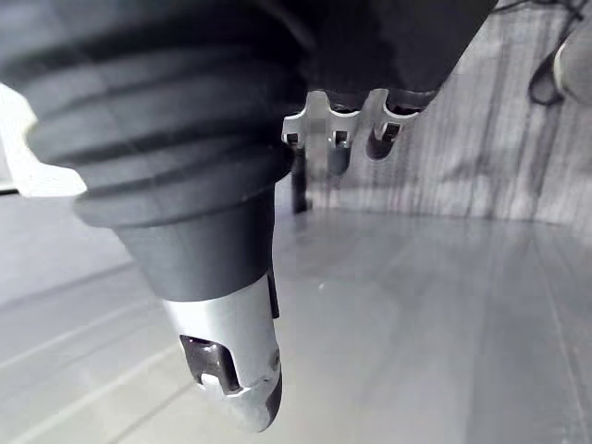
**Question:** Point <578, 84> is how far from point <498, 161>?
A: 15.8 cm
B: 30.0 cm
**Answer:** A

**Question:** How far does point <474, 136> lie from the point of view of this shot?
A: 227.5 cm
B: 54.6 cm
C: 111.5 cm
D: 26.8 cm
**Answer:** B

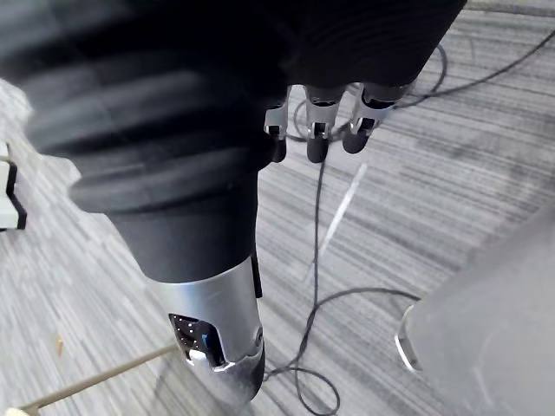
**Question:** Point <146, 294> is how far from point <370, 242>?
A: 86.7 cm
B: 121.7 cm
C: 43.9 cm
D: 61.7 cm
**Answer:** A

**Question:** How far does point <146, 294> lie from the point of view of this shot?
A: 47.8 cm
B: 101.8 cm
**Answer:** B

